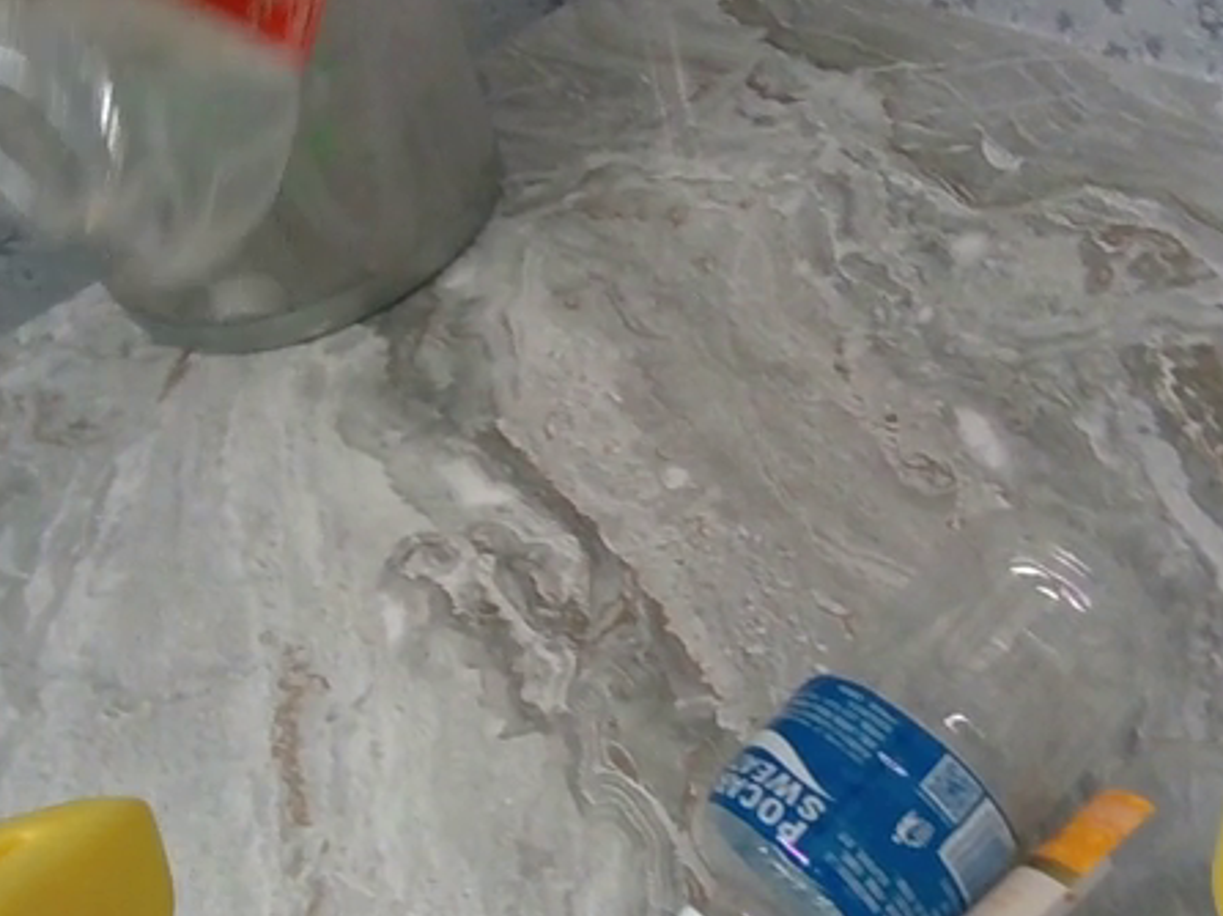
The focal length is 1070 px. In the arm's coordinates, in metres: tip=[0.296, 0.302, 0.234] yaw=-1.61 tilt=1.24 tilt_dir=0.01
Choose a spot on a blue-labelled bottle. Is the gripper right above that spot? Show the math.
Blue-labelled bottle: at (856, 832)
Where the gripper would land: below the image
Error right in the image: about 0.013 m
Error up in the image: about 0.071 m
Image right, in the arm's axes = (cos(yaw), sin(yaw)) = (cos(-1.61), sin(-1.61)) = (-0.039, -0.999)
Image up, in the arm's axes = (-sin(yaw), cos(yaw)) = (0.999, -0.039)
Move = error right * image right + error up * image up = 0.013 * (-0.039, -0.999) + 0.071 * (0.999, -0.039) = (0.070, -0.016) m
Goal = tip + move = (0.296, 0.302) + (0.070, -0.016) = (0.366, 0.286) m
Distance to move = sqrt(0.070^2 + (-0.016)^2) = 0.072 m
Lined up (within 0.02 m)? 0.072 >= 0.02, so no
